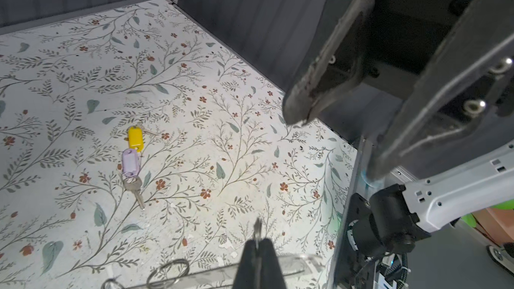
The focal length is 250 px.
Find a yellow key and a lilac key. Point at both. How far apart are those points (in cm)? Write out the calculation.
Yellow key: pixel (134, 133), depth ~ 44.6 cm
Lilac key: pixel (130, 156), depth ~ 41.7 cm
Difference across the image ~ 3.4 cm
Depth difference = 44.6 - 41.7 = 2.9 cm
Straight-line distance = sqrt(difference across the image**2 + depth difference**2) = sqrt(3.4**2 + 2.9**2) = 4.5 cm
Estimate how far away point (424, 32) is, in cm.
12.5
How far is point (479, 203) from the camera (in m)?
0.35
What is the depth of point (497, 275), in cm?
62.1
